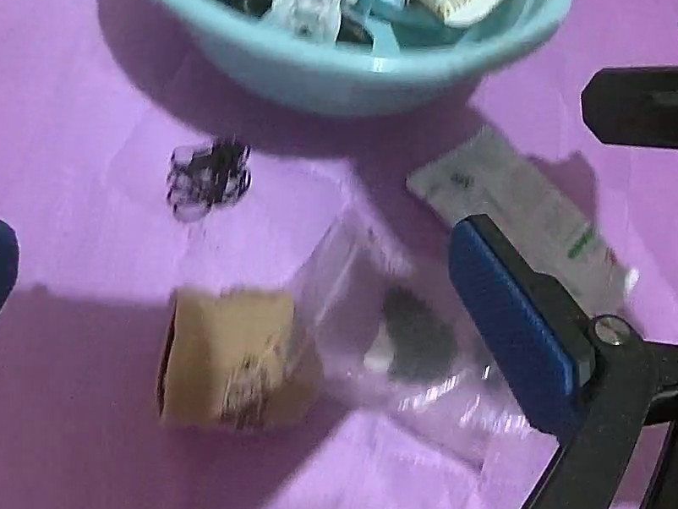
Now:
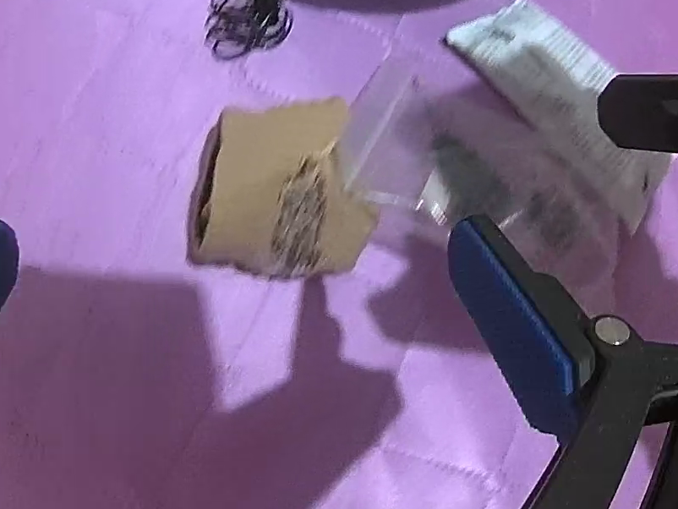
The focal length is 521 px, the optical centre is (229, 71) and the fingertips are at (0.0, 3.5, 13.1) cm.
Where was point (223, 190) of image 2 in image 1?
[177, 368]
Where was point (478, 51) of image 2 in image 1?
[437, 197]
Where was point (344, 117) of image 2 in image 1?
[289, 309]
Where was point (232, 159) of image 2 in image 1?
[186, 342]
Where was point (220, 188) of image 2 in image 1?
[174, 367]
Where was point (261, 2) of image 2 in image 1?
[220, 166]
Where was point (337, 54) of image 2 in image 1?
[295, 207]
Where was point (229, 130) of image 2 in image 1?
[182, 315]
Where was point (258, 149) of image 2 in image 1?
[209, 334]
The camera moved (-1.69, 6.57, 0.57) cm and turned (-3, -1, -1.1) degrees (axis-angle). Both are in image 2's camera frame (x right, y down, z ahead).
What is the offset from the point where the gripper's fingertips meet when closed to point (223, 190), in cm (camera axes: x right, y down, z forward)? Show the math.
Same point in image 1: (177, 368)
Lens distortion: too large to triangulate
Depth ≈ 16.3 cm
Right of the camera = (x − centre x) × depth ÷ focal length = (223 − 229) × 16.3 ÷ 521 = -0.2 cm
Down from the camera = (y − centre y) × depth ÷ focal length = (190 − 71) × 16.3 ÷ 521 = 3.7 cm
Offset = (right, down, depth) − fingertips = (-0.2, 3.7, 16.3) − (0.0, 3.5, 13.1) = (-0.2, 0.2, 3.2) cm
Between the fingers? no
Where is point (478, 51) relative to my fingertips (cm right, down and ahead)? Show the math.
Same point in image 1: (437, 197)
Lens distortion: too large to triangulate
Depth ≈ 24.5 cm
Right of the camera ≈ 12.8 cm
Down from the camera ≈ -1.0 cm
Offset = (right, down, depth) − fingertips = (12.8, -1.0, 24.5) − (0.0, 3.5, 13.1) = (12.8, -4.5, 11.4) cm
Between the fingers? no
